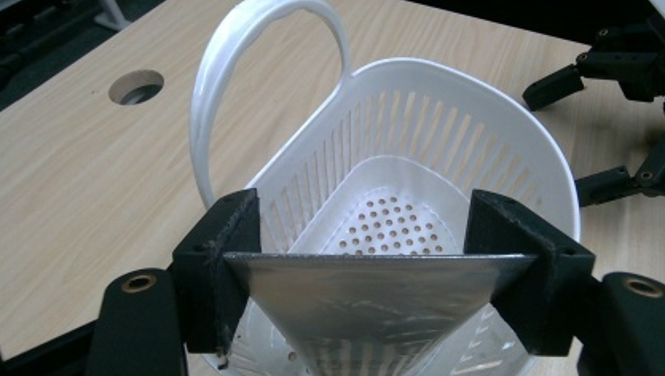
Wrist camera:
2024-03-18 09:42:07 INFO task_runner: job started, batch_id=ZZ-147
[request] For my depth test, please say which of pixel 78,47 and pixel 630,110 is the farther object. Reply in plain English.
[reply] Looks like pixel 78,47.
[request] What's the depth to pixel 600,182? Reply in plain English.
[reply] I'd say 21.3 cm.
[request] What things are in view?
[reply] A slotted basket with a handle, a shiny silvery item held between black gripper fingers, a table with a round hole, and part of another black mechanism.
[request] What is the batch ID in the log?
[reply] The batch ID is ZZ-147.
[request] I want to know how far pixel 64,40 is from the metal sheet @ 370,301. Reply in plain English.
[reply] Roughly 193.9 cm.
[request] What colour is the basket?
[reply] The basket is white.
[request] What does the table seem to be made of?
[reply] It seems to be made of wood or a wood-look laminate.
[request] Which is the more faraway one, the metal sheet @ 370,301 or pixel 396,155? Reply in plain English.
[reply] Pixel 396,155 lies farther out.
